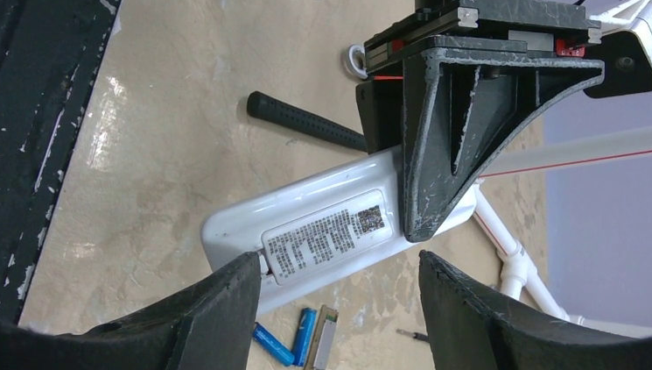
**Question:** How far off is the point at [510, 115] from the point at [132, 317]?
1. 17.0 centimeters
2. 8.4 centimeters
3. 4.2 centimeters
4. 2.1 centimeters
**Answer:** 1. 17.0 centimeters

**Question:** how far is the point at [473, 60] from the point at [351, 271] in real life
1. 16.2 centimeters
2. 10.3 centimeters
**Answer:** 2. 10.3 centimeters

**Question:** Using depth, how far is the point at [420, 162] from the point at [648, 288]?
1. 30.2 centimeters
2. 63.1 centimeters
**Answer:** 2. 63.1 centimeters

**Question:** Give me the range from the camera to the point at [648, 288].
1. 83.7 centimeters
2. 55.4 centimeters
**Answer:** 2. 55.4 centimeters

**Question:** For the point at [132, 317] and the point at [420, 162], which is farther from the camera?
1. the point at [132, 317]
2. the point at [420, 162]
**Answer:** 2. the point at [420, 162]

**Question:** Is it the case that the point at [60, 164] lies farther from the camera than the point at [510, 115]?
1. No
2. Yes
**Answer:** 2. Yes

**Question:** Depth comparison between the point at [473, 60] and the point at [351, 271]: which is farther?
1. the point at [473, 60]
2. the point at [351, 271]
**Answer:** 2. the point at [351, 271]

